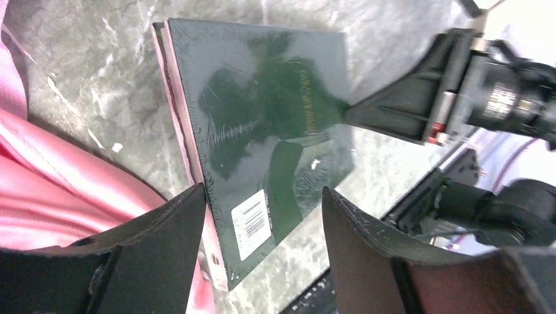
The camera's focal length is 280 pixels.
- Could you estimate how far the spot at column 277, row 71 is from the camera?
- 7.8 inches
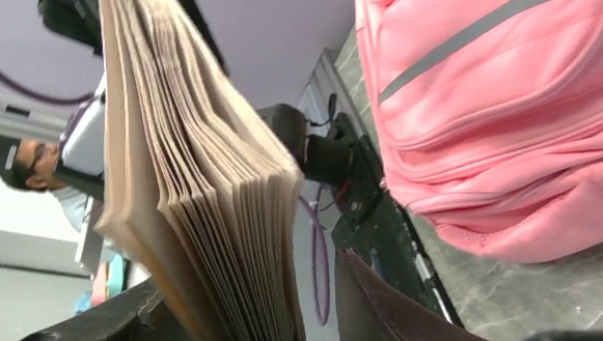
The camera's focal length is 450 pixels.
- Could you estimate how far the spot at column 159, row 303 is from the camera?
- 3.6 inches
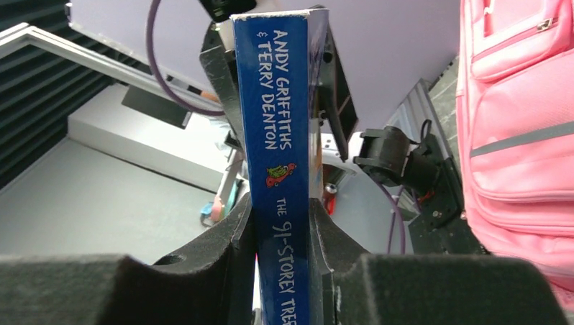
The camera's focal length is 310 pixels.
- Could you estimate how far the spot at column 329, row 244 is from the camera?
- 3.4 inches
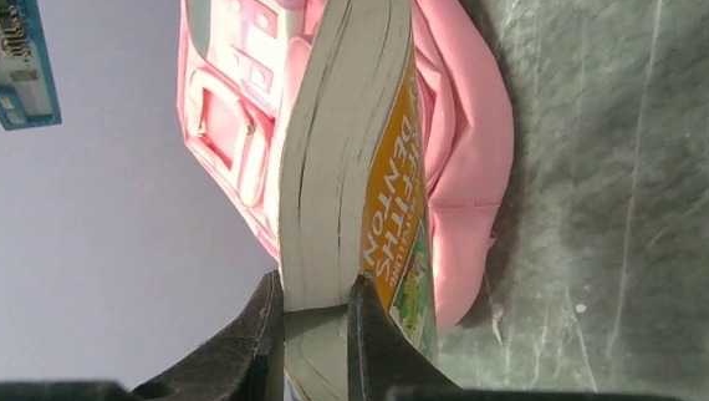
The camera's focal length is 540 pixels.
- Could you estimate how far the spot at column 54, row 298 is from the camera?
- 30.3 inches
